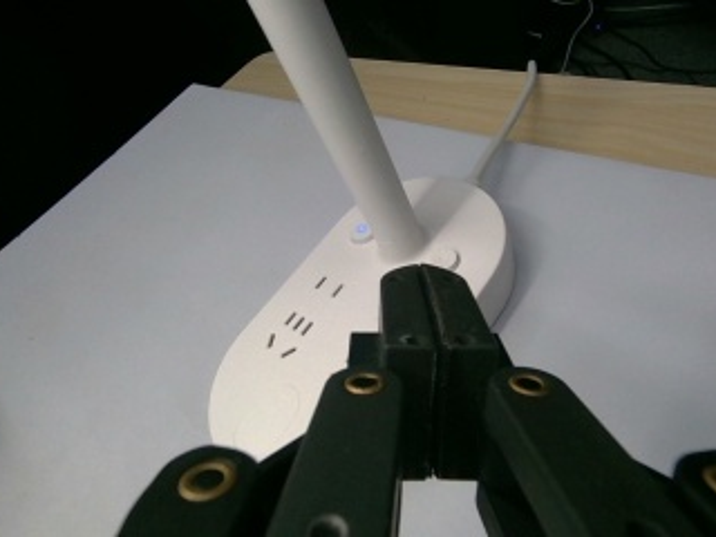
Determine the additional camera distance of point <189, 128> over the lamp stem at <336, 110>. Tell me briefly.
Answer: 32.3 centimetres more distance.
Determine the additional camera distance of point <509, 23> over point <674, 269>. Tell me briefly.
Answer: 97.4 centimetres more distance.
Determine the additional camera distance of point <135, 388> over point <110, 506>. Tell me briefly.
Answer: 4.6 centimetres more distance.
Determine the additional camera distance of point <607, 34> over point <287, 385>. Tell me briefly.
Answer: 120.0 centimetres more distance.
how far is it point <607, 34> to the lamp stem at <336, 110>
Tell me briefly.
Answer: roughly 158.8 centimetres
